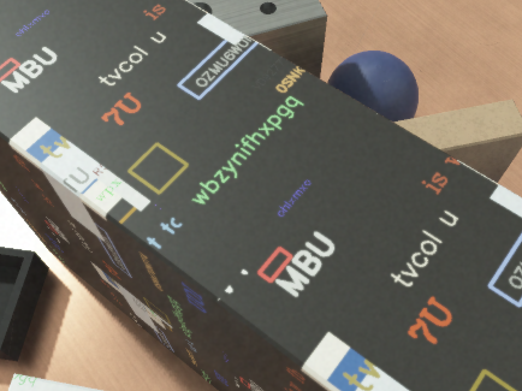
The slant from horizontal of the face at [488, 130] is 0°.
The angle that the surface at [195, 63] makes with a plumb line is 90°.
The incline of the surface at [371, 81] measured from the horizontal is 20°.
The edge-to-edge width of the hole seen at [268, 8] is 0.6 centimetres.
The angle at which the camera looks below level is 61°.
